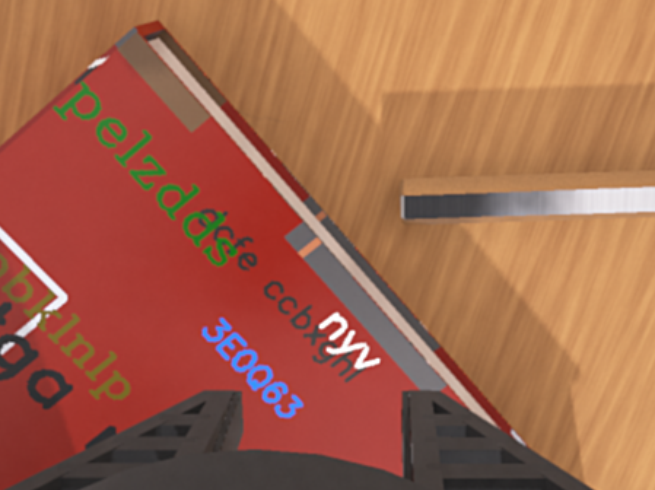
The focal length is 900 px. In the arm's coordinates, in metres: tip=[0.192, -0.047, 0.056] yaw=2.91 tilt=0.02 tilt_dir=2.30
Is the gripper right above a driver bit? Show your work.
Driver bit: at (581, 196)
Going straight down, the gripper lands at: (329, 349)
Error right in the picture: about 0.047 m
Error up in the picture: about 0.027 m
Picture right, in the arm's axes = (cos(yaw), sin(yaw)) = (cos(2.91), sin(2.91)) = (-0.973, 0.230)
Picture up, in the arm's axes = (-sin(yaw), cos(yaw)) = (-0.230, -0.973)
Move = error right * picture right + error up * picture up = 0.047 * (-0.973, 0.230) + 0.027 * (-0.230, -0.973) = (-0.052, -0.015) m
New position = tip + move = (0.192, -0.047) + (-0.052, -0.015) = (0.140, -0.062) m
Distance to move = sqrt((-0.052)^2 + (-0.015)^2) = 0.054 m
Lined up (within 0.02 m)? 0.054 >= 0.02, so no
